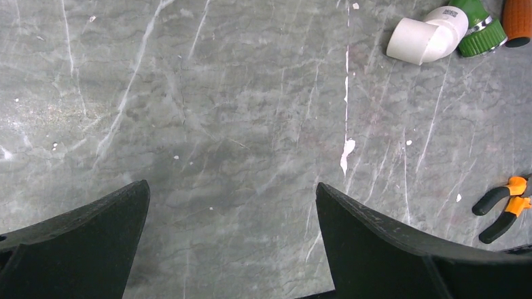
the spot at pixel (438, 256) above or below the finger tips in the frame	below
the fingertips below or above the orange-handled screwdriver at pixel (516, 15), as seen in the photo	below
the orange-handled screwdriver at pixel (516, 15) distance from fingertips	42.0cm
